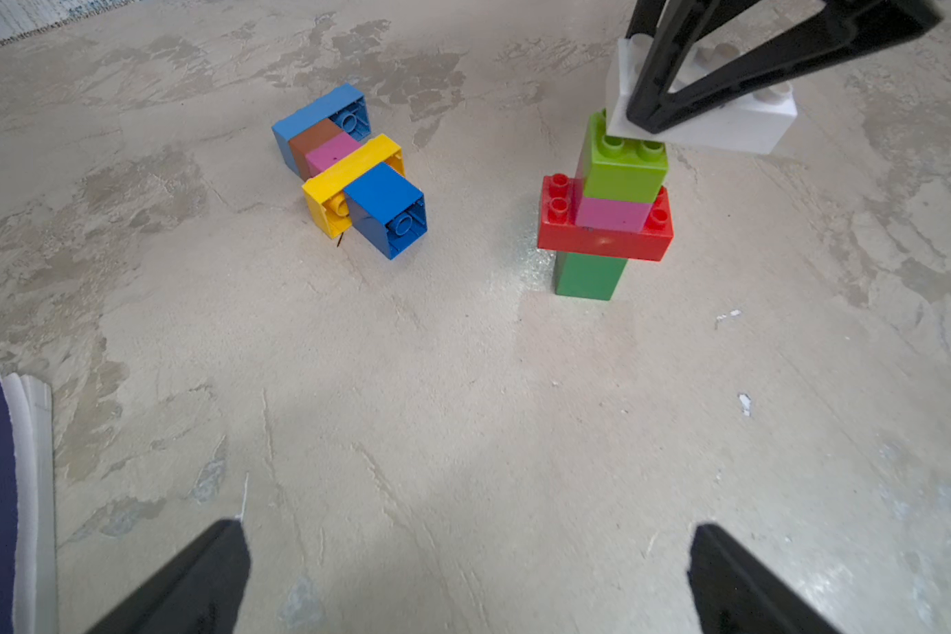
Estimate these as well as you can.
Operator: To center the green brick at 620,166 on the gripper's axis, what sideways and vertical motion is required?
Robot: Right by 5.9 cm, up by 4.4 cm
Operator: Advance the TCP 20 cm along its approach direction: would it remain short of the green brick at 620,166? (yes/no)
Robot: No
